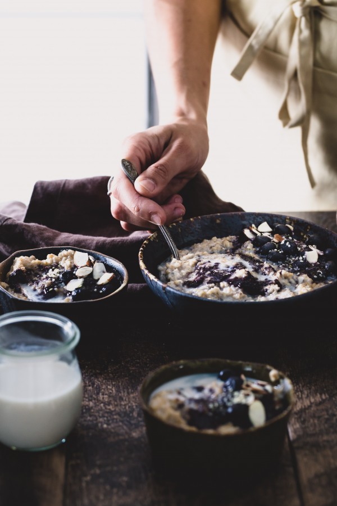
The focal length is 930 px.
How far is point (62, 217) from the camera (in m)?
1.043
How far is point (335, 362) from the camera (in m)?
0.811
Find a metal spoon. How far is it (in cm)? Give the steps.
Location: (162, 227)
Edge pixels: (123, 158), (180, 259)
Span in pixels = sqrt((180 - 123)^2 + (259 - 158)^2) = 116 px
True span: about 11.9 cm
Distance = focal length * true span / span in pixels = 930 * 11.9 / 116 = 95.4 cm
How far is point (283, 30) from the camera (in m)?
1.126
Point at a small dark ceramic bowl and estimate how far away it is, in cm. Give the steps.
Location: (214, 446)
Edge pixels: (144, 416), (283, 442)
Span in pixels = sqrt((283 - 144)^2 + (442 - 416)^2) = 141 px
True span: about 10.4 cm
Distance = focal length * true span / span in pixels = 930 * 10.4 / 141 = 68.6 cm
